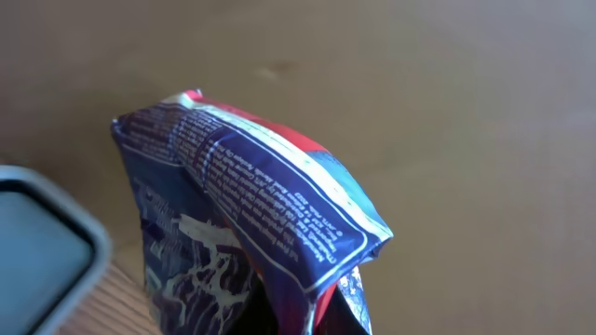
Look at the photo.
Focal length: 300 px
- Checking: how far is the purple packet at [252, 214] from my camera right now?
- About 7.5 cm
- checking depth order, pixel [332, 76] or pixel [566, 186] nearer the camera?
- Pixel [332, 76]
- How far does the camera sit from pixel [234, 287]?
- About 9.5 cm
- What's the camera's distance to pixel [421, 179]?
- About 23.5 cm
